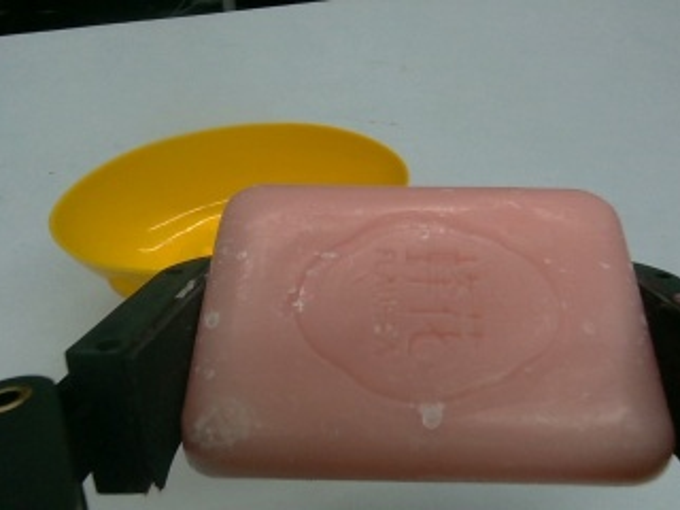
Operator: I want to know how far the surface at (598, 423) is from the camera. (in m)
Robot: 0.06 metres
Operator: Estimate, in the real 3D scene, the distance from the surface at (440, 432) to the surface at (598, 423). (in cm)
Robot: 2 centimetres
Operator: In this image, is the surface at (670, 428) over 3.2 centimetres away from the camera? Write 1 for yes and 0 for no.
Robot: 1
